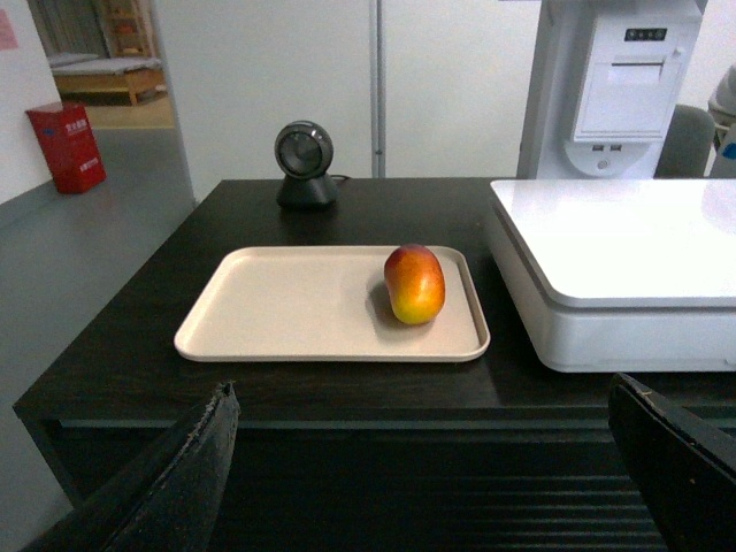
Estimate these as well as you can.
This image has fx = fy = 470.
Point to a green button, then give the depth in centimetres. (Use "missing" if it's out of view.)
missing
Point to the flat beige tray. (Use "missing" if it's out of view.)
column 300, row 312
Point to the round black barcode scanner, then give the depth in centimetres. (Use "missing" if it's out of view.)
column 305, row 165, 72.5 cm
